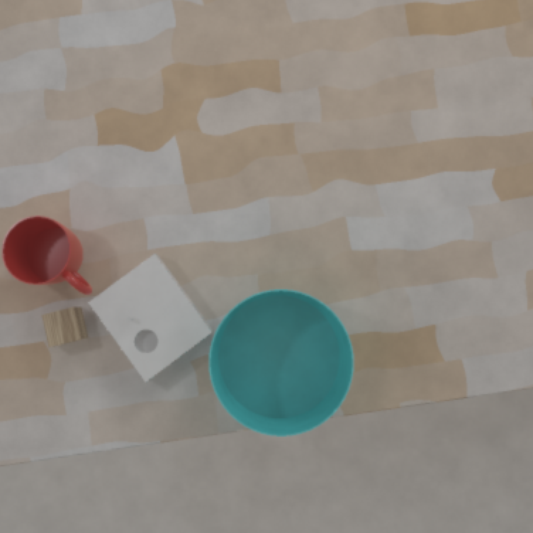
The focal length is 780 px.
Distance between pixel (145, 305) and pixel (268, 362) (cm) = 16.9
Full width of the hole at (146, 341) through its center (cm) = 2.9
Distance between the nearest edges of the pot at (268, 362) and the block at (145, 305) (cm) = 0.8
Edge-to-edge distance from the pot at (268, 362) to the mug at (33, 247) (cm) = 16.1
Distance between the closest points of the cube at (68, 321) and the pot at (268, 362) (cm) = 16.1
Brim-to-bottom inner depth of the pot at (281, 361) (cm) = 10.7
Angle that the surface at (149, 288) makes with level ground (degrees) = 0
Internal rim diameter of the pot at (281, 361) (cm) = 15.7
